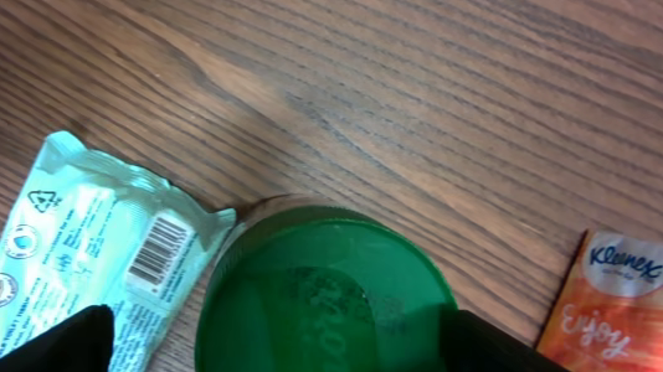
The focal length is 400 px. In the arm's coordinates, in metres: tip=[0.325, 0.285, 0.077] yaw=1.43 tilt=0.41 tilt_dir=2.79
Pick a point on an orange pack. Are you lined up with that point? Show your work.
Orange pack: pixel (612, 336)
Going straight down, the gripper lands at: (281, 329)
Gap right in the image ≈ 0.132 m
Gap up in the image ≈ -0.027 m
Image right, in the arm's axes = (cos(yaw), sin(yaw)) = (cos(1.43), sin(1.43)) = (0.140, 0.990)
Image up, in the arm's axes = (-sin(yaw), cos(yaw)) = (-0.990, 0.140)
Move = gap right * image right + gap up * image up = 0.132 * (0.140, 0.990) + (-0.027) * (-0.990, 0.140) = (0.045, 0.127) m
Target = tip + move = (0.325, 0.285) + (0.045, 0.127) = (0.370, 0.412) m
Distance to move = sqrt(0.045^2 + 0.127^2) = 0.135 m
Lined up (within 0.02 m)? 0.135 >= 0.02, so no
